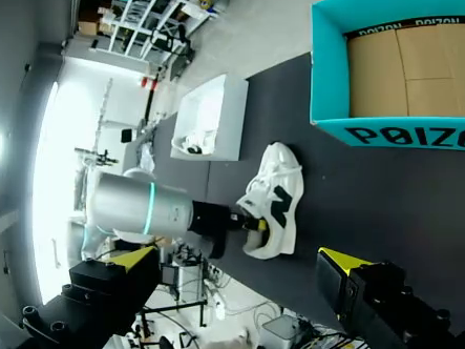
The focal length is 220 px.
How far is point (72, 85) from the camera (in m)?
3.692
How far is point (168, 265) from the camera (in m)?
2.049
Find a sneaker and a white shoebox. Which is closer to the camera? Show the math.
Sneaker: at (271, 199), depth ≈ 49.8 cm
White shoebox: at (212, 109), depth ≈ 89.4 cm
Depths: 49.8 < 89.4
Closer to the camera: sneaker
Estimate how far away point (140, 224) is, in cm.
34.9
